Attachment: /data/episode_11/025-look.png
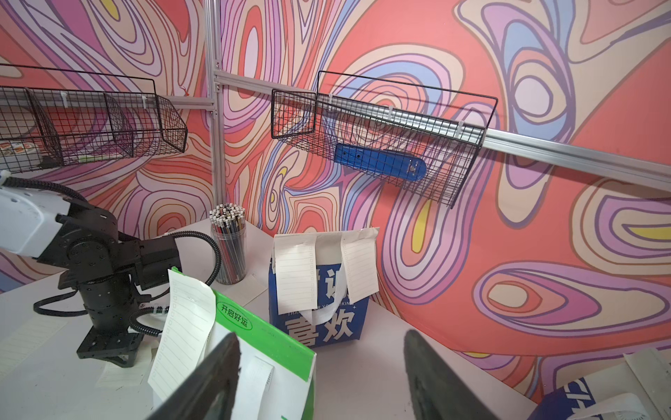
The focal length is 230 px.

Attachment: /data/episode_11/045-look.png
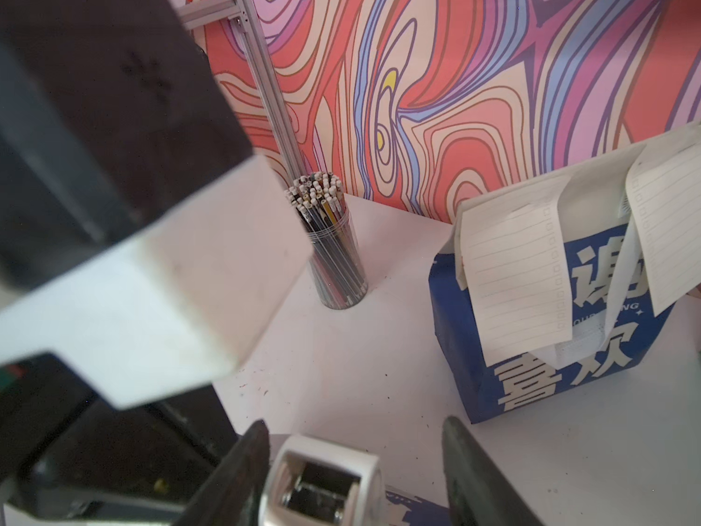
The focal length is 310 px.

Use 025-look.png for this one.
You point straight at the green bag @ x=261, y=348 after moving 2.7 inches left and 5.7 inches down.
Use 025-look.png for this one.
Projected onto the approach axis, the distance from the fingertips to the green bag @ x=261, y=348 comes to 3.8 inches.
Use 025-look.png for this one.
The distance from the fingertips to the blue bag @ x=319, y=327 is 16.3 inches.
